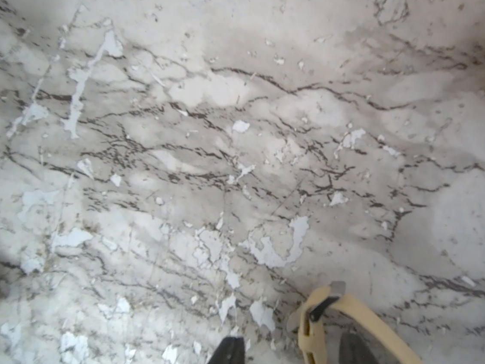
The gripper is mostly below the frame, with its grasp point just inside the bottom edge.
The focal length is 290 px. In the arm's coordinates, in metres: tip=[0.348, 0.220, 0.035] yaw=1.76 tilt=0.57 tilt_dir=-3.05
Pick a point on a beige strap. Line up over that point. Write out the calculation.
Beige strap: pixel (349, 305)
Where the gripper would land: (280, 328)
Offset right in the image: about 0.026 m
Offset up in the image: about 0.010 m
Image right, in the arm's axes = (cos(yaw), sin(yaw)) = (cos(1.76), sin(1.76)) = (-0.188, 0.982)
Image up, in the arm's axes = (-sin(yaw), cos(yaw)) = (-0.982, -0.188)
Move = offset right * image right + offset up * image up = 0.026 * (-0.188, 0.982) + 0.010 * (-0.982, -0.188) = (-0.015, 0.024) m
New position = tip + move = (0.348, 0.220) + (-0.015, 0.024) = (0.333, 0.244) m
Length of the move = sqrt((-0.015)^2 + 0.024^2) = 0.028 m
Lined up before moving (within 0.02 m)? 0.028 >= 0.02, so no
